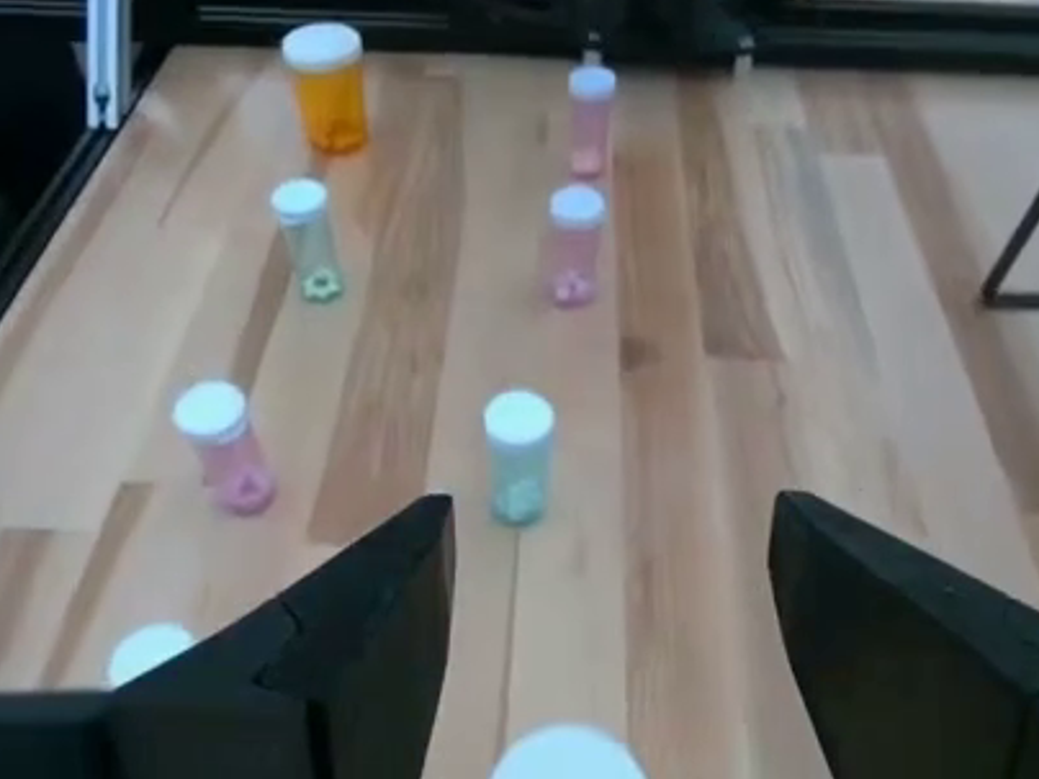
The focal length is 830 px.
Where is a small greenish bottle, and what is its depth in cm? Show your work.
Position in the image: (302, 194)
Opposite edges: (292, 180), (332, 299)
Span in pixels = sqrt((332 - 292)**2 + (299 - 180)**2) = 126 px
Real span ~ 6.6 cm
Depth = focal length * real span / span in pixels = 830 * 6.6 / 126 = 43.5 cm
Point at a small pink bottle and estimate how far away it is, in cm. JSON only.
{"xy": [209, 410], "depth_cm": 31.5}
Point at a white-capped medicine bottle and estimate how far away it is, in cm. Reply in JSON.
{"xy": [518, 420], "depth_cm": 31.6}
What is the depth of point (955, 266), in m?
0.472
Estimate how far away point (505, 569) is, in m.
0.344
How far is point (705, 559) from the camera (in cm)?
34.9
